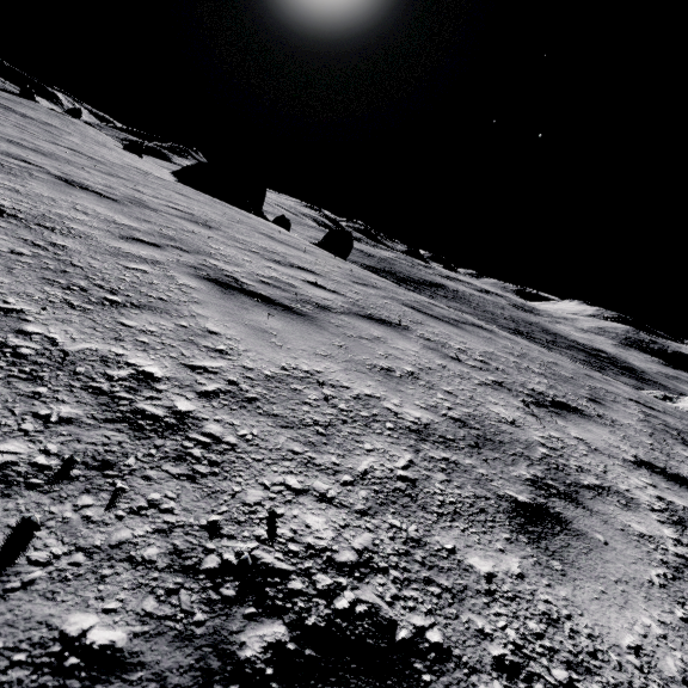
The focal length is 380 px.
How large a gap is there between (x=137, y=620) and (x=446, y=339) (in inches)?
190

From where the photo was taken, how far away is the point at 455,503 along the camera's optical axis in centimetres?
167

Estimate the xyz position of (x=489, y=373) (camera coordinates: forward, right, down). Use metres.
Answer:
(4.29, 1.60, 0.32)

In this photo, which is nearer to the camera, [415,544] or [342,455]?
[415,544]

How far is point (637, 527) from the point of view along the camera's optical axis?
6.94 ft

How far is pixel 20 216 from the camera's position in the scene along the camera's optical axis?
3.15 m

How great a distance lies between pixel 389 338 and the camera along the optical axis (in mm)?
4027

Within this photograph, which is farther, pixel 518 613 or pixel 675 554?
pixel 675 554

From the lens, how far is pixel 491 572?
1.36 metres

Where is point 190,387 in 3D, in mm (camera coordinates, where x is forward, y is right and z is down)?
(1718, -702, 199)

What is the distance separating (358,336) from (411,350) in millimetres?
620

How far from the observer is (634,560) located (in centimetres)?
180

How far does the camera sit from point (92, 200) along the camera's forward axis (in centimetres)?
503

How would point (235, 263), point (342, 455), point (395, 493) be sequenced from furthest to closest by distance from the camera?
1. point (235, 263)
2. point (342, 455)
3. point (395, 493)

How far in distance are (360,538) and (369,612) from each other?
0.25 m

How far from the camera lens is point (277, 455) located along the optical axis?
4.94 feet

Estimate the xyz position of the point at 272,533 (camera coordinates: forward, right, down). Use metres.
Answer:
(1.15, -0.22, 0.57)

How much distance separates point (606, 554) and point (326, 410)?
1408mm

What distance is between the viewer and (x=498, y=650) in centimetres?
109

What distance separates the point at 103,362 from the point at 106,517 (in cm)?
86

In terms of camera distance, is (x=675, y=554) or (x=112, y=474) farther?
(x=675, y=554)

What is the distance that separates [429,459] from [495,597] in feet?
2.38

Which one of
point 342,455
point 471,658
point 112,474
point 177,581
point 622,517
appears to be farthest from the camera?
point 622,517
